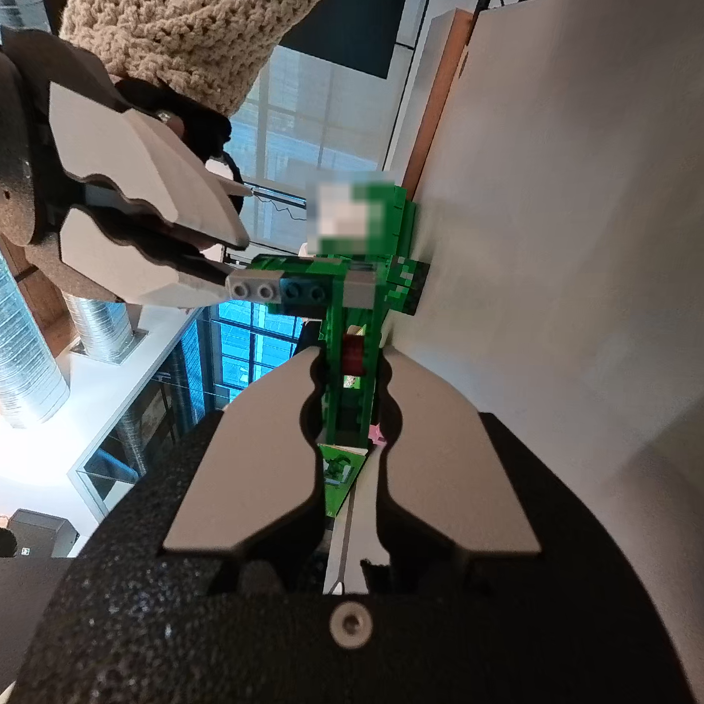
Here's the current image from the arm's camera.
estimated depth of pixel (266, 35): 21 centimetres
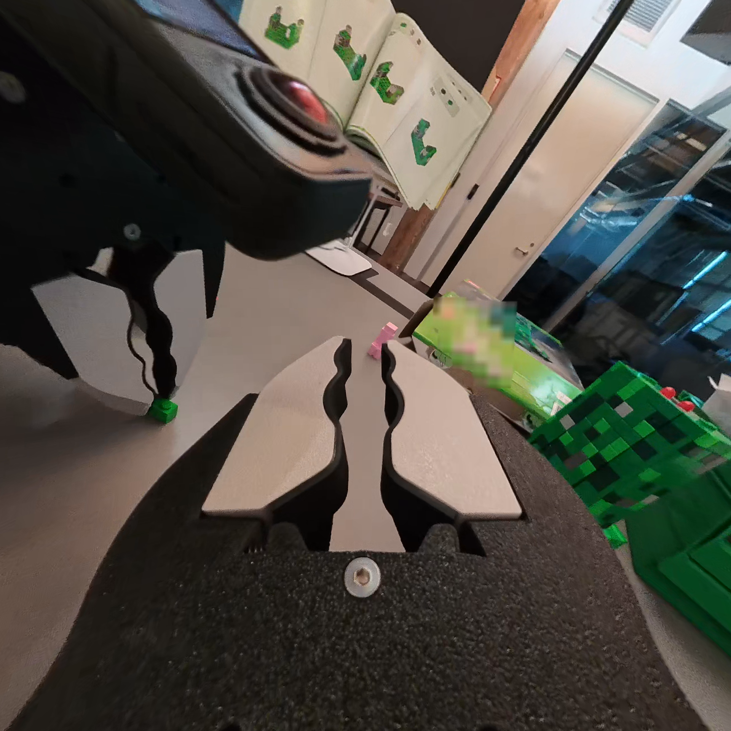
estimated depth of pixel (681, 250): 329 centimetres
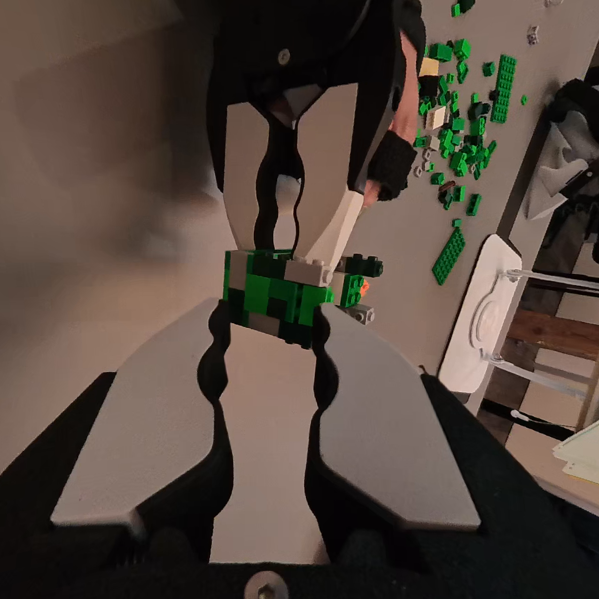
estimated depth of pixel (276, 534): 37 centimetres
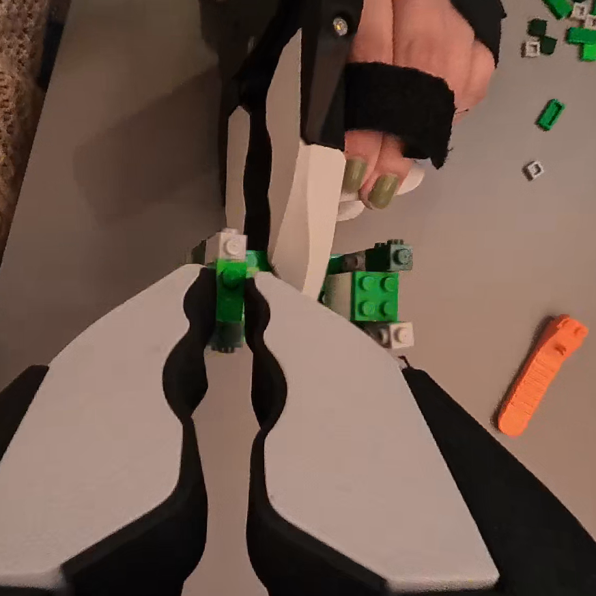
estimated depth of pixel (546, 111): 33 centimetres
